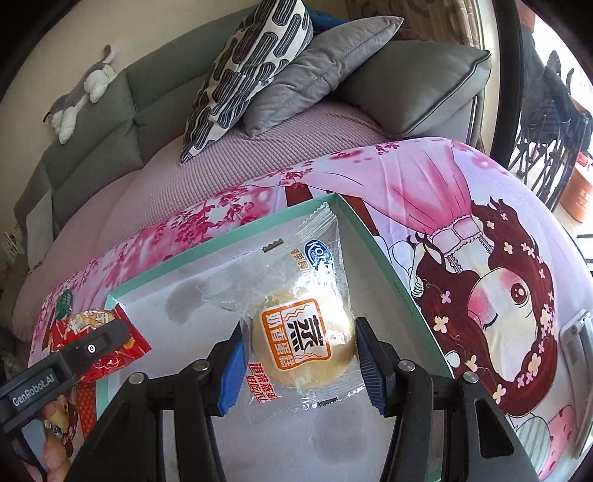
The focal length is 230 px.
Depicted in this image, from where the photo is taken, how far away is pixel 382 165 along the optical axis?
259 millimetres

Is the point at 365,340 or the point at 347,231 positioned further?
the point at 347,231

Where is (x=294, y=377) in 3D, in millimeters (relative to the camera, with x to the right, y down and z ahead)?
(-3, 52, 94)

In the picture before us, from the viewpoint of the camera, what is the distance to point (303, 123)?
37.9 centimetres

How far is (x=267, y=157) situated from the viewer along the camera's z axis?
0.342m

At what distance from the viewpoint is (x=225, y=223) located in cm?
26.1

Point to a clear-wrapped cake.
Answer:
(302, 345)

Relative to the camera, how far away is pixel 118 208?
436 millimetres

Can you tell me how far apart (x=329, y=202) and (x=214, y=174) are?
9.74 inches

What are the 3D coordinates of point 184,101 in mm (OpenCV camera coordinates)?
(-436, -602, 618)

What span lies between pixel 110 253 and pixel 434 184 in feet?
1.743

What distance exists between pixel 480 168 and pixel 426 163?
8.9 centimetres

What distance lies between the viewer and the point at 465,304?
0.140 metres

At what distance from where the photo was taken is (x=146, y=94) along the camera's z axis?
60.1 centimetres

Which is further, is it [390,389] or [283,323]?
[283,323]

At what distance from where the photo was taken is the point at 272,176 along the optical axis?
0.297 m

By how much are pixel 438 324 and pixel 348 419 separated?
92 mm

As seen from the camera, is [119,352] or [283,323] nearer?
[283,323]
